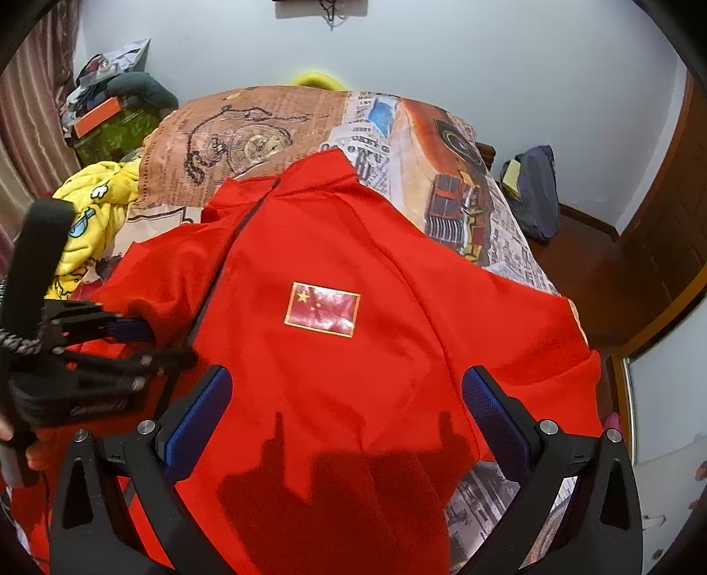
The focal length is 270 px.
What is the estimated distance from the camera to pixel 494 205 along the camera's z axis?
0.41 metres

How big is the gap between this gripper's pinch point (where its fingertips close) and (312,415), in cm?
6.0

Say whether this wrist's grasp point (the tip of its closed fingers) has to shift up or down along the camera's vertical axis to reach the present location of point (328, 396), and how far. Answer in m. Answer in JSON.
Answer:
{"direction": "down", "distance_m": 0.034}

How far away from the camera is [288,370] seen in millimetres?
187

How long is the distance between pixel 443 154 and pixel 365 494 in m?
0.54

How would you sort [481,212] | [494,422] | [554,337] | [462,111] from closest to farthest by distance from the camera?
[494,422] < [554,337] < [481,212] < [462,111]

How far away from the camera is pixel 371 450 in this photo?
146mm

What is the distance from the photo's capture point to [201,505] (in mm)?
113

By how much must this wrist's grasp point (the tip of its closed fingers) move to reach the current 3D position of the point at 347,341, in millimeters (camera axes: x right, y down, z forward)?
(1, 1, 74)

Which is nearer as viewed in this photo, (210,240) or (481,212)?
(210,240)

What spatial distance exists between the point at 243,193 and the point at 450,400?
37.2 centimetres

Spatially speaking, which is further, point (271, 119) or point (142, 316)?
point (271, 119)

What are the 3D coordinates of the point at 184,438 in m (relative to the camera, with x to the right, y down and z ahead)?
(-0.051, 0.047, 0.066)

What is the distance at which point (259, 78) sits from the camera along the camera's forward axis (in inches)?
39.39

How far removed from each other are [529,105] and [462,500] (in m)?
1.52

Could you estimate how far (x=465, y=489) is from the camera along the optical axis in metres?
0.14

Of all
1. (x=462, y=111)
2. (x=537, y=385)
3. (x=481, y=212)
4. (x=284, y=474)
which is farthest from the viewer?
(x=462, y=111)

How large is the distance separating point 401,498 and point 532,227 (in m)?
1.35

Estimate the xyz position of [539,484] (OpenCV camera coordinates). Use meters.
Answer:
(0.049, 0.049, 0.042)

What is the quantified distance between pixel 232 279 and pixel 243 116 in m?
0.45

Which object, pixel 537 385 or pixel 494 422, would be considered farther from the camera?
pixel 537 385

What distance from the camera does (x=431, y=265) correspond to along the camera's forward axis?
10.19 inches

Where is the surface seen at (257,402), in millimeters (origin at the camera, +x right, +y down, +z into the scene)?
(-61, 77, 171)

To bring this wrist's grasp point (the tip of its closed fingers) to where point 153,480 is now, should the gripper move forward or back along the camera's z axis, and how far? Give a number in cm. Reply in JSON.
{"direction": "back", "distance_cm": 8.6}

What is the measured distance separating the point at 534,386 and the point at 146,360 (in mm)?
288

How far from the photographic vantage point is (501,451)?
0.233ft

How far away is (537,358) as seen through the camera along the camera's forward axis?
7.47 inches
